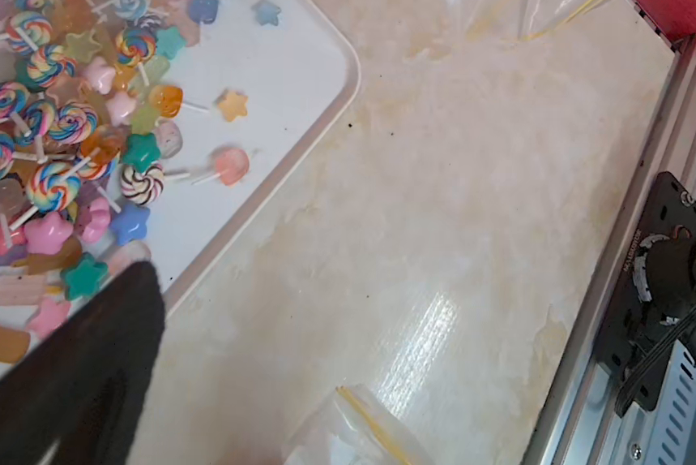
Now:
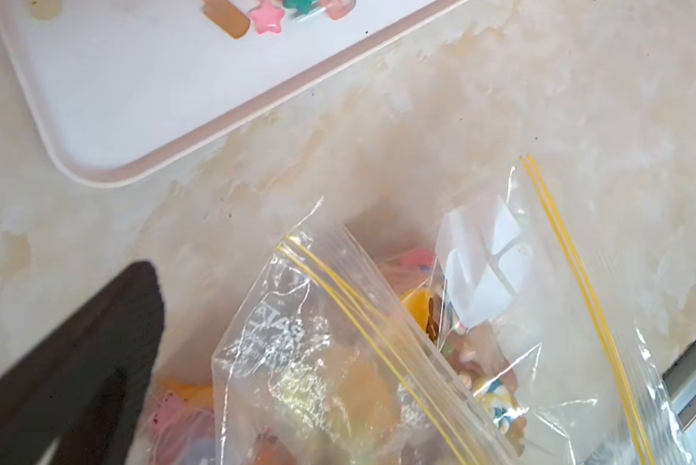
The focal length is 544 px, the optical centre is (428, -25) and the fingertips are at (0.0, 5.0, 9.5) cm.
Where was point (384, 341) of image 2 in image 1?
out of view
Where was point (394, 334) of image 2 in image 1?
out of view
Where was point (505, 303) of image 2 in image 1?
out of view
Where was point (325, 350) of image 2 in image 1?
out of view
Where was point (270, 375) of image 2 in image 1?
out of view
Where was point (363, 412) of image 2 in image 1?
out of view
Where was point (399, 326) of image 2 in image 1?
out of view
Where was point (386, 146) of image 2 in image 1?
[219, 385]
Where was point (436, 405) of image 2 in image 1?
out of view
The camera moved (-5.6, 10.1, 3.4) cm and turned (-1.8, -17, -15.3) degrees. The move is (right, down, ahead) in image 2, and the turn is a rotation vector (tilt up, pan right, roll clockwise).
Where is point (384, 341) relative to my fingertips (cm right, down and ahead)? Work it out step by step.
In image 1: out of view, so can't triangulate
Estimated depth ≈ 22.3 cm
Right of the camera ≈ -1.8 cm
Down from the camera ≈ 14.0 cm
Offset = (right, down, depth) − fingertips = (-1.8, 14.0, 22.3) − (0.0, 5.0, 9.5) = (-1.8, 9.0, 12.8) cm
Would the fingertips close on that exact spot? no
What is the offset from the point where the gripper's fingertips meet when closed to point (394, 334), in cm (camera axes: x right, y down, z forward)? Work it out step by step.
In image 1: out of view, so can't triangulate
Estimated depth ≈ 22.7 cm
Right of the camera ≈ -1.4 cm
Down from the camera ≈ 14.0 cm
Offset = (right, down, depth) − fingertips = (-1.4, 14.0, 22.7) − (0.0, 5.0, 9.5) = (-1.4, 9.0, 13.2) cm
Would the fingertips close on that exact spot? no
